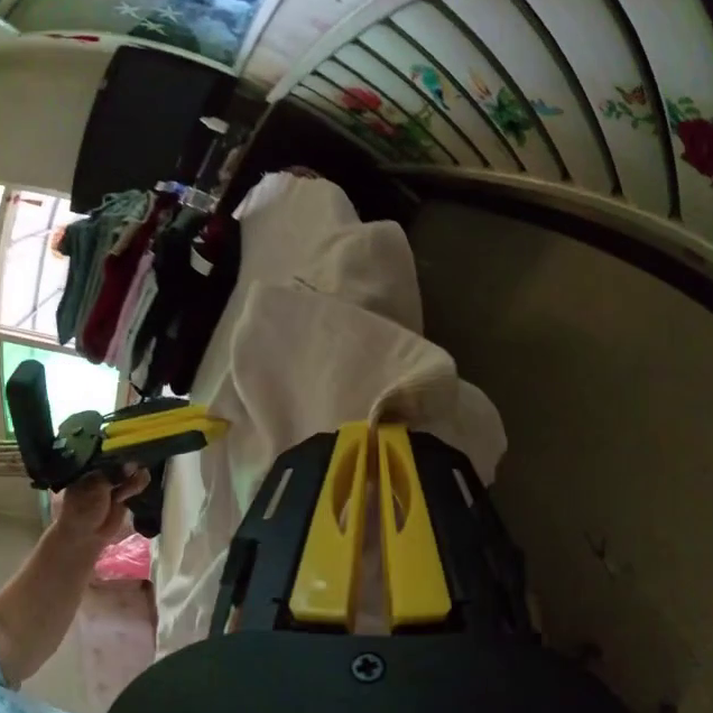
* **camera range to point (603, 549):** 23.6 inches
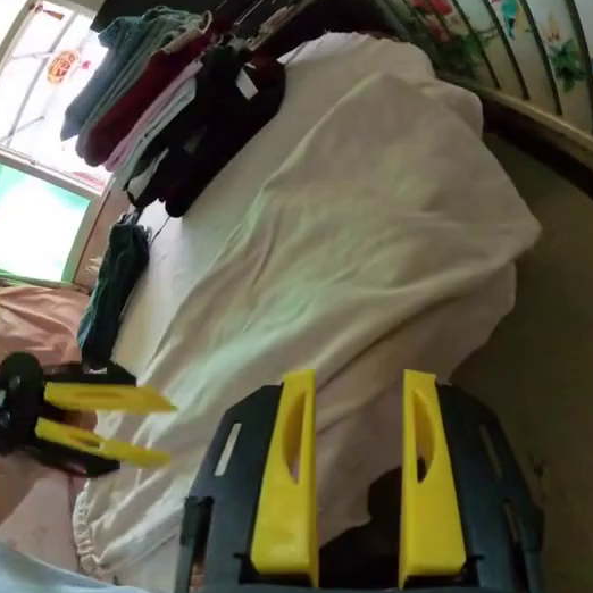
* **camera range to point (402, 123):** 10.9 inches
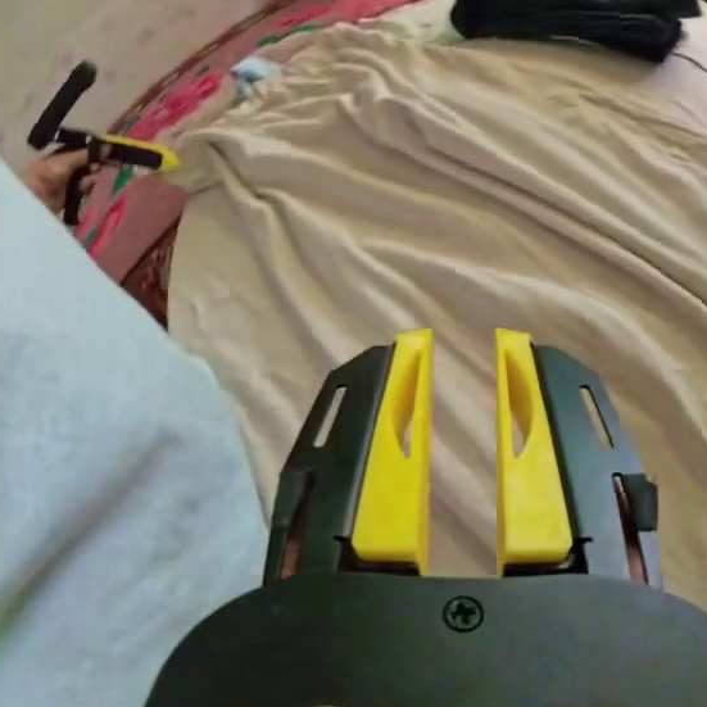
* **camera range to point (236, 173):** 18.5 inches
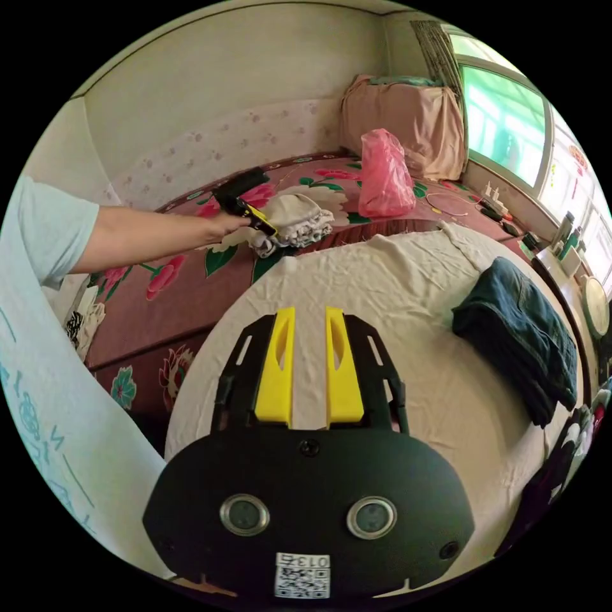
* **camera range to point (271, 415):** 2.3 inches
